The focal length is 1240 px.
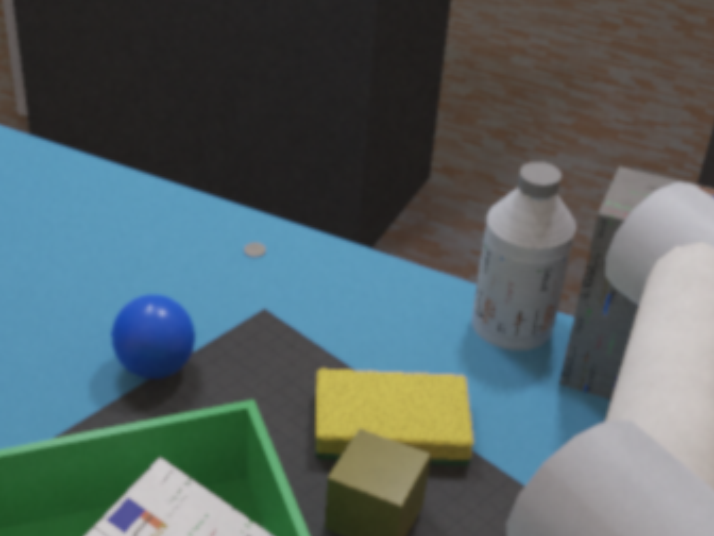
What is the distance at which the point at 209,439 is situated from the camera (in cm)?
85.6

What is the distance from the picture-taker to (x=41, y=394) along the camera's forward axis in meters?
0.950

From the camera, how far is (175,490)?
77.4 centimetres

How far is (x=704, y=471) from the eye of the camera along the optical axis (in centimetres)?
51.3

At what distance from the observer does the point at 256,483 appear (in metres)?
0.866

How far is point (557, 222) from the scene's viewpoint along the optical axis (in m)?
0.967

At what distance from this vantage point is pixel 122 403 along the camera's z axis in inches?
37.36
